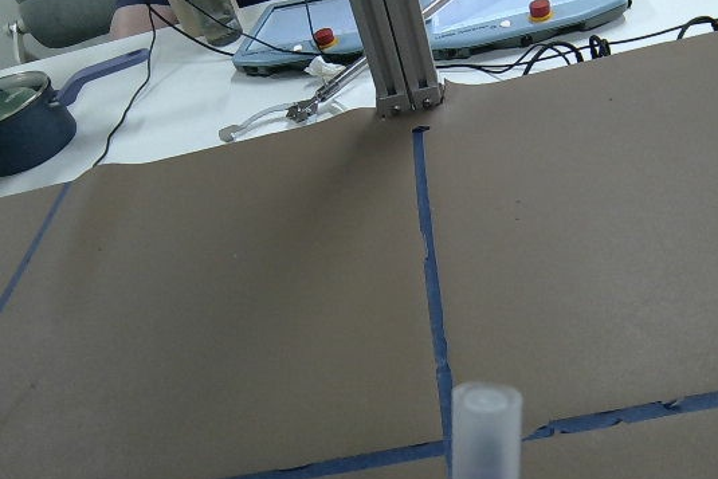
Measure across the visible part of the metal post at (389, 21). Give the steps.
Real size ≈ 5.9 cm
Endpoints: (359, 29), (421, 13)
Apparent size = √((421 - 359)² + (29 - 13)²) = 64 px
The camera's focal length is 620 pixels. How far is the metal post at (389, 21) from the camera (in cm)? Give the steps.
Depth = focal length × real size / apparent size = 620 × 5.9 / 64 = 57.2 cm
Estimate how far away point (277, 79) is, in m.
0.990
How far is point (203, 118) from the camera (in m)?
0.955
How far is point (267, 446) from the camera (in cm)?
40.1
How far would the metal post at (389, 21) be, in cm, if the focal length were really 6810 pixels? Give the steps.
Depth = focal length × real size / apparent size = 6810 × 5.9 / 64 = 627.8 cm
